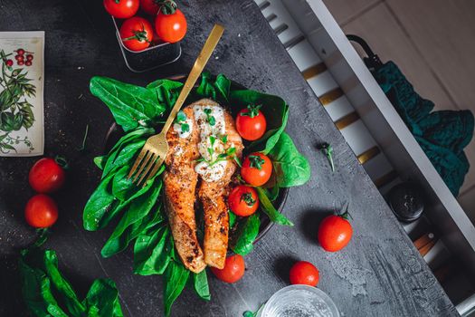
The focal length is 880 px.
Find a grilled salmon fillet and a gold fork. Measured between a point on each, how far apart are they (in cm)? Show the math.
Grilled salmon fillet: at (218, 197), depth ~ 91.2 cm
Gold fork: at (158, 140), depth ~ 90.6 cm
Offset across the image ~ 8.5 cm
Depth offset = 91.2 - 90.6 = 0.6 cm
Total distance = sqrt(offset across the image**2 + depth offset**2) = sqrt(8.5**2 + 0.6**2) = 8.5 cm
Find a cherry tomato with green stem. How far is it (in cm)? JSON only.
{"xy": [335, 232], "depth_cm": 94.7}
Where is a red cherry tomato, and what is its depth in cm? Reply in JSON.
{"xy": [46, 176], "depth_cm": 94.8}
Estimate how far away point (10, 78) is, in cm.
99.3
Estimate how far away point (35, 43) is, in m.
0.988
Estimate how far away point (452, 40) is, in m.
1.270
